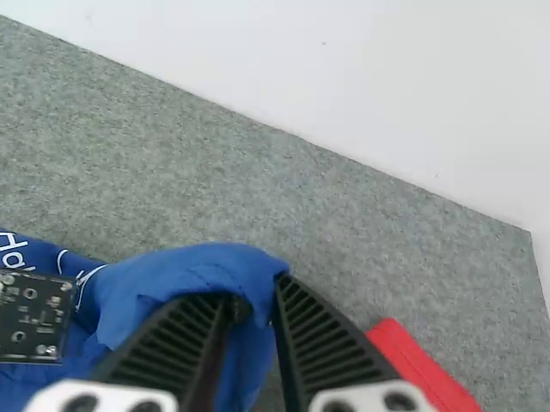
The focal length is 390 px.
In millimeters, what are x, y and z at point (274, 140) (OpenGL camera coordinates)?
(3, 78, -481)

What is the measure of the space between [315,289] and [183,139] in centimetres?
21.8

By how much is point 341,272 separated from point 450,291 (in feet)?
0.469

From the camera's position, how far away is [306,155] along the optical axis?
0.487 meters

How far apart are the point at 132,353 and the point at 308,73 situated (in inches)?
15.39

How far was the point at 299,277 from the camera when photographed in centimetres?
39.5

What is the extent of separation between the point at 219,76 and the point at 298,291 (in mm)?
383

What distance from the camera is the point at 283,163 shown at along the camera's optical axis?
1.529 feet

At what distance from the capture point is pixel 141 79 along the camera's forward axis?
457mm

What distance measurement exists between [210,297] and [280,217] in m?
0.311

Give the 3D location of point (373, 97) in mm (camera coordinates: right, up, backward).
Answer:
(114, 119, -440)

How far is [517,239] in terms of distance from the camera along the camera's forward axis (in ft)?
1.796

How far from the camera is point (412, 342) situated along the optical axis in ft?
1.102

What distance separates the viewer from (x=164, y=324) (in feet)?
0.323

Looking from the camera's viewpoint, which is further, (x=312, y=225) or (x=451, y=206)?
(x=451, y=206)

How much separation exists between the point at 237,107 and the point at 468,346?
1.243 ft

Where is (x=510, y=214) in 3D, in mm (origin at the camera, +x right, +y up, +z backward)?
(334, -15, -547)

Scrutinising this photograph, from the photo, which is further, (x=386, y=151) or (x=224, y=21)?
(x=386, y=151)

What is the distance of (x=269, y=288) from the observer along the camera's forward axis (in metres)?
0.123

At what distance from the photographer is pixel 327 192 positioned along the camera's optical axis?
1.535 ft
